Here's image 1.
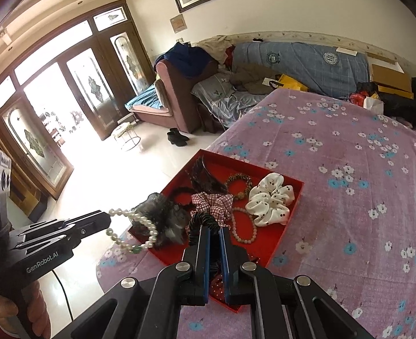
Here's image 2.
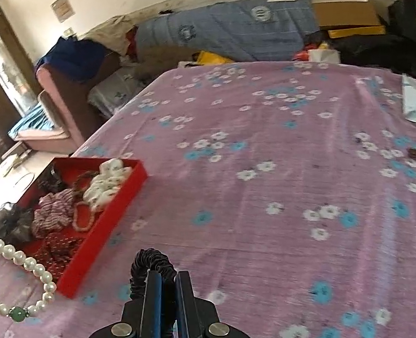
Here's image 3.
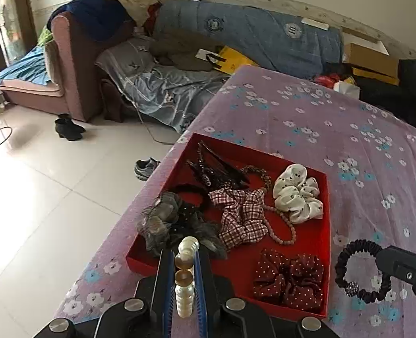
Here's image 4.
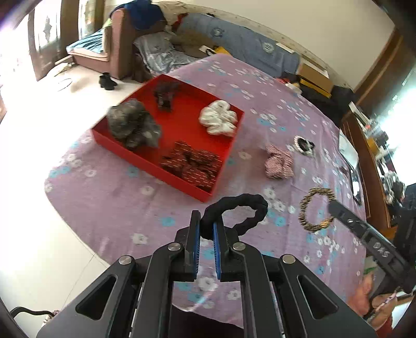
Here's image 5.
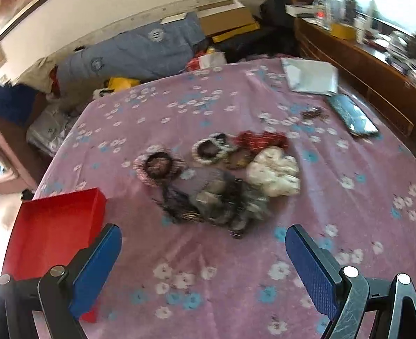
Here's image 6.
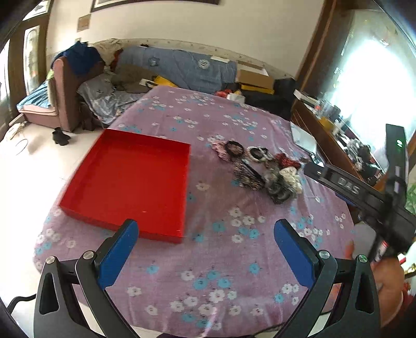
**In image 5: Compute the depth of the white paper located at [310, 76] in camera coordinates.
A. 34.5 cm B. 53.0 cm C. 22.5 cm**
B

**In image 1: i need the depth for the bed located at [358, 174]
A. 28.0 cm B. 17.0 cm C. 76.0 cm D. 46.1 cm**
A

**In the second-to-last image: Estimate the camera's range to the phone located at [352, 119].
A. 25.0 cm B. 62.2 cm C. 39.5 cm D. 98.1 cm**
C

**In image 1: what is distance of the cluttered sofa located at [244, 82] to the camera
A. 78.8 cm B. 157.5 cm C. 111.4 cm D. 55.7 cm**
B

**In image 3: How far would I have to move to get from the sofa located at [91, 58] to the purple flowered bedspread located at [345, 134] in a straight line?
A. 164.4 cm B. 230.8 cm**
A

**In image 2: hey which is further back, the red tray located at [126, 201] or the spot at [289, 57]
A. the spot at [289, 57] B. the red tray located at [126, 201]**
A

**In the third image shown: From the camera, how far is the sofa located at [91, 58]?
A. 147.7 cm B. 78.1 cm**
A

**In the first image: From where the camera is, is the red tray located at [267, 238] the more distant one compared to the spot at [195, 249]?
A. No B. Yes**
B

